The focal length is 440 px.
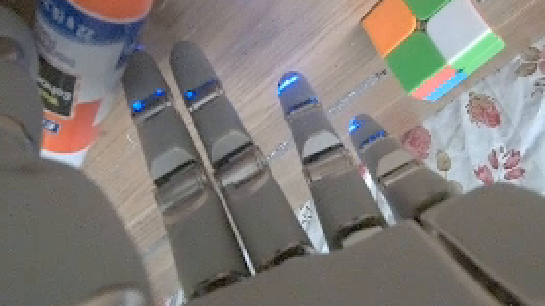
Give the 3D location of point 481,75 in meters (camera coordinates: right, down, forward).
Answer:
(0.248, -0.084, 0.513)

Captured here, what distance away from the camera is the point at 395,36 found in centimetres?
23.2

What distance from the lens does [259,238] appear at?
103mm

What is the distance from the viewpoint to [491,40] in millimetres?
218

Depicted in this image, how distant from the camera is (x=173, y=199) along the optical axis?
112mm

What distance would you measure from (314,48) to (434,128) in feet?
1.214

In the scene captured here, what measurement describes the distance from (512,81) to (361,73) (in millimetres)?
308

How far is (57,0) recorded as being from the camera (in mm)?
108

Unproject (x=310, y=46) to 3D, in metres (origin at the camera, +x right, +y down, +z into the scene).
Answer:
(0.021, -0.054, 0.241)

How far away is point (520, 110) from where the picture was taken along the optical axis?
513 millimetres

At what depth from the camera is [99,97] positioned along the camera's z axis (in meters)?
0.131

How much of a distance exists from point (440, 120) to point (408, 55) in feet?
1.195

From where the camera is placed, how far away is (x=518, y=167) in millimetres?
506

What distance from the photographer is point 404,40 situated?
0.751 feet

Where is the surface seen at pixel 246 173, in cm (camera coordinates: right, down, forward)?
(-0.7, 0.5, 11.6)
